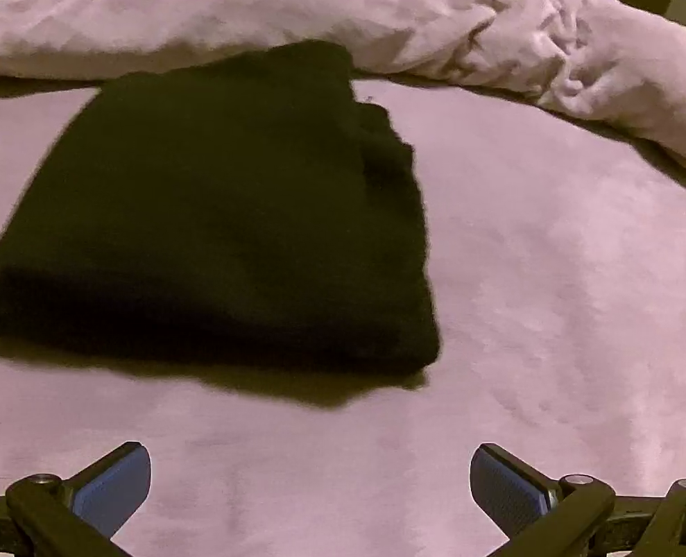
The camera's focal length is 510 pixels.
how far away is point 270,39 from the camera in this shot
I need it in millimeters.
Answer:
525 mm
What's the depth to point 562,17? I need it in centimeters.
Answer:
59 cm
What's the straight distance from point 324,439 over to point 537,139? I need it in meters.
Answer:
0.44 m
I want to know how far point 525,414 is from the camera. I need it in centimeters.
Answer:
30 cm
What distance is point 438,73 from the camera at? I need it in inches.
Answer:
24 in
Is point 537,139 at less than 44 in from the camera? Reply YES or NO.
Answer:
YES
